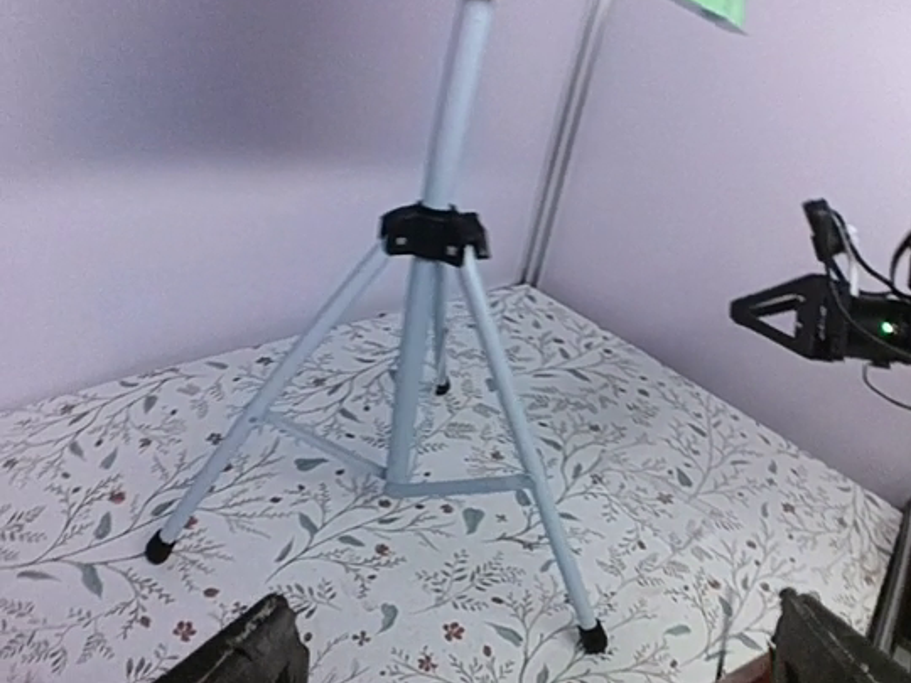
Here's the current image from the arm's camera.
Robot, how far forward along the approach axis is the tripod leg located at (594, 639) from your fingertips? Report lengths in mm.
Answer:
Something like 194 mm.
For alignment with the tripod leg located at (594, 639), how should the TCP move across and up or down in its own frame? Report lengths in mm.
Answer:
Move the gripper 43 mm to the right and 281 mm down.
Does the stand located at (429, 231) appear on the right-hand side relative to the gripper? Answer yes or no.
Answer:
No
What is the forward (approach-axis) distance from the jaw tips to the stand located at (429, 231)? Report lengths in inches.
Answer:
Looks like 10.7 in.
